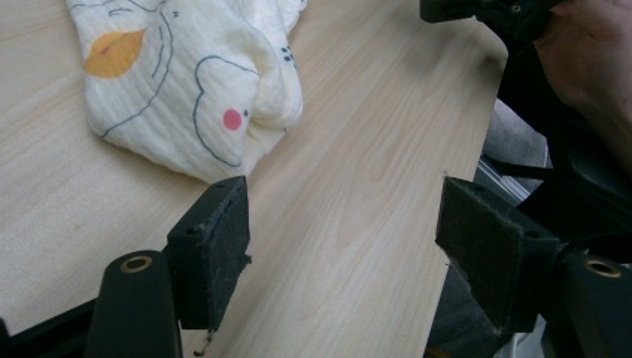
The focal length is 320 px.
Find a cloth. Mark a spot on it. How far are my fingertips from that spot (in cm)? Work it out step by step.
Where the fingertips would meet: at (345, 197), depth ≈ 11.2 cm
Cloth: at (194, 82), depth ≈ 13.4 cm
Ahead = object depth - fingertip depth = 13.4 - 11.2 = 2.2 cm
Right of the fingertips ≈ -6.1 cm
Down from the fingertips ≈ -4.7 cm
Straight-line distance = sqrt(ahead^2 + right^2 + down^2) = sqrt(2.2^2 + (-6.1)^2 + (-4.7)^2) = 8.0 cm
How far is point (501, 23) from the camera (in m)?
0.242
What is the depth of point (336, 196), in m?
0.192
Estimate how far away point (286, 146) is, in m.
0.192
